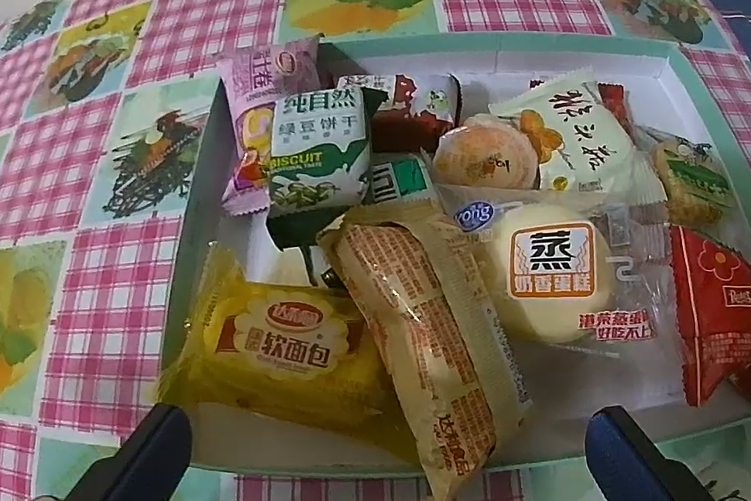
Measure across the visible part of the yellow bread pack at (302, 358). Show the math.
True size ~ 5.2 cm
Edge pixels: (288, 420), (320, 288)
Size in the image = sqrt((320 - 288)**2 + (420 - 288)**2) = 136 px
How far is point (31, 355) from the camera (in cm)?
22.0
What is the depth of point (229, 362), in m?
0.161
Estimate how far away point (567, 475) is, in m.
0.173
